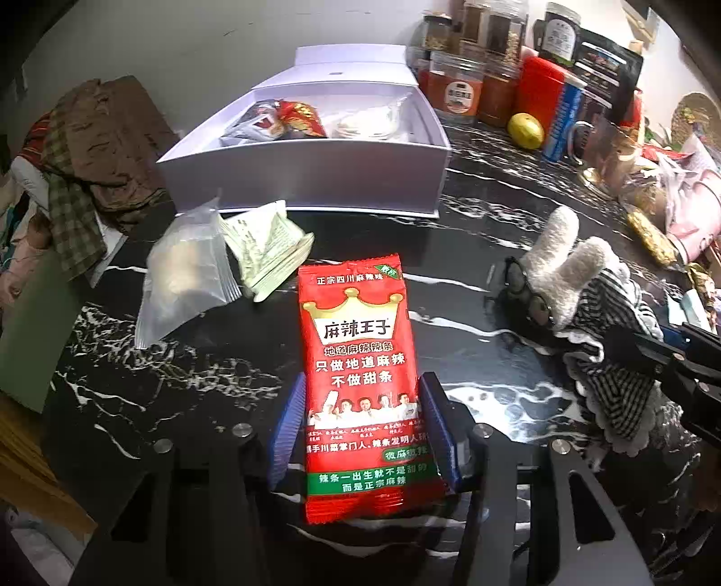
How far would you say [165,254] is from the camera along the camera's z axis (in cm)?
13.5

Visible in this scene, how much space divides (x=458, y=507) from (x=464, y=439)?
2.14 inches

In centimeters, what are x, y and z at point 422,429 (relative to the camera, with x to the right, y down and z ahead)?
(2.6, 5.2, 10.4)

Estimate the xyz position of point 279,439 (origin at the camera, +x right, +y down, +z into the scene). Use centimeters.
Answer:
(-2.5, 4.2, 7.7)

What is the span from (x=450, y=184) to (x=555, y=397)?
19.5 cm

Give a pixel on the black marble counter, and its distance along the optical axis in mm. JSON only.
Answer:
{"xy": [473, 253], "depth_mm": 177}

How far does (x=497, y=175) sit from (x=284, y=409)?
11.50 inches

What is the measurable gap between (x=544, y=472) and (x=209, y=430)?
0.140 meters

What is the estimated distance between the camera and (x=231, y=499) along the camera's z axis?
0.159 ft

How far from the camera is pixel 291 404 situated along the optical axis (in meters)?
0.095

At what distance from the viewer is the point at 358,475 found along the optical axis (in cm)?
9.4

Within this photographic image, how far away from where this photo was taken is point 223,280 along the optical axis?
13.1 cm

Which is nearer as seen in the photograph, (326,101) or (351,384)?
(351,384)

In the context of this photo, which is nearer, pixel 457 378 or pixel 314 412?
pixel 314 412

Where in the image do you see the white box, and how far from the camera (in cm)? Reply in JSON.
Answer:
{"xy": [307, 180], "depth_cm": 17.7}

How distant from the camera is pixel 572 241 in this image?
0.115 m

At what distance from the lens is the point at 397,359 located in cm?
12.1

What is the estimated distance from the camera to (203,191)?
18.1cm

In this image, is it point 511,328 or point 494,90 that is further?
point 494,90
